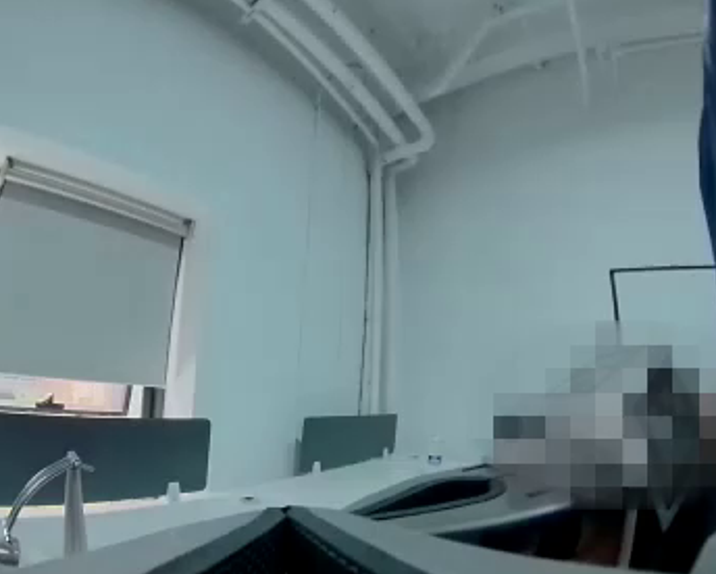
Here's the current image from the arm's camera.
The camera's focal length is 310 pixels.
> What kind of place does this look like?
It looks like an office with white walls, desks and exposed pipes.
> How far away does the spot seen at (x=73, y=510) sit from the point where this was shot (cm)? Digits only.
26.9
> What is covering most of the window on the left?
a grey roller blind
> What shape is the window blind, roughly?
rectangular
